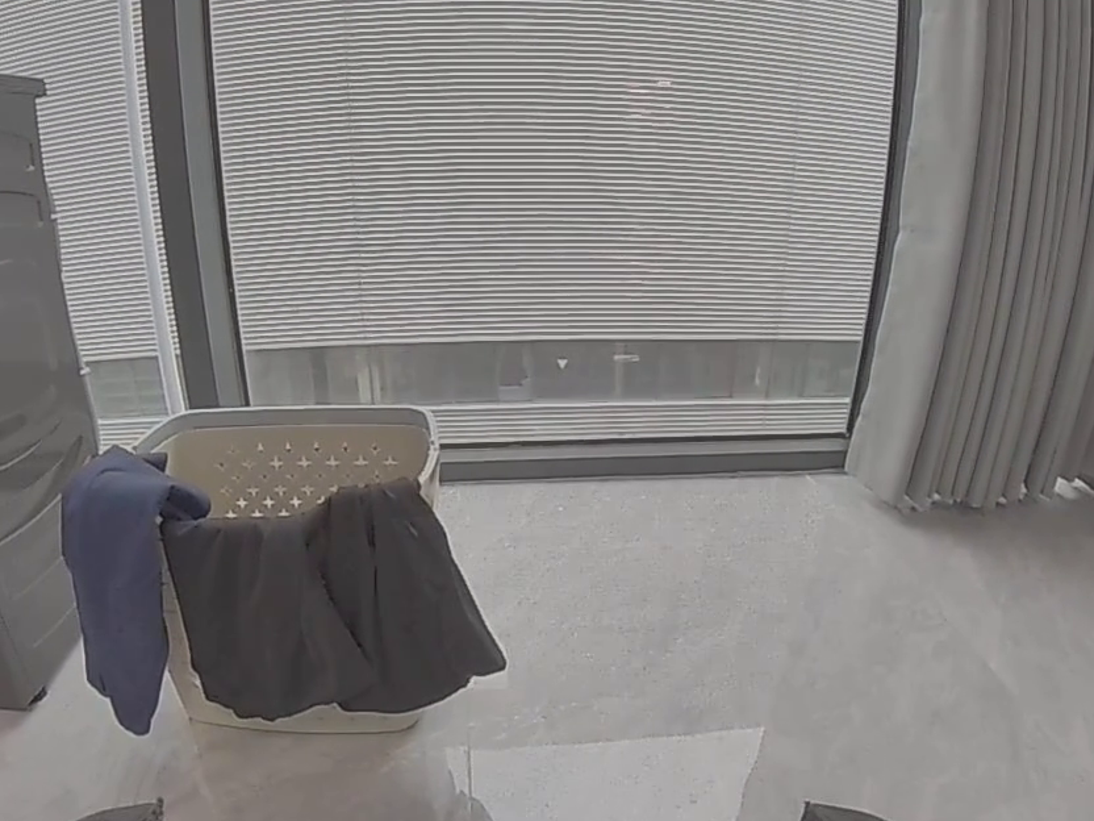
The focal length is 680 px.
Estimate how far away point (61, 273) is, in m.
0.934
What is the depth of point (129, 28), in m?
1.093
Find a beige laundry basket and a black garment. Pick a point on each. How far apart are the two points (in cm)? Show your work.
Beige laundry basket: pixel (257, 459), depth ≈ 92.2 cm
Black garment: pixel (345, 599), depth ≈ 67.7 cm
Offset across the image ≈ 22.0 cm
Depth offset = 92.2 − 67.7 = 24.5 cm
Distance = √(offset across the image² + depth offset²) = √(22.0² + 24.5²) = 32.9 cm
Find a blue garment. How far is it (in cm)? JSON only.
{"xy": [116, 508], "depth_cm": 64.9}
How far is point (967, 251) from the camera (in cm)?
106.1
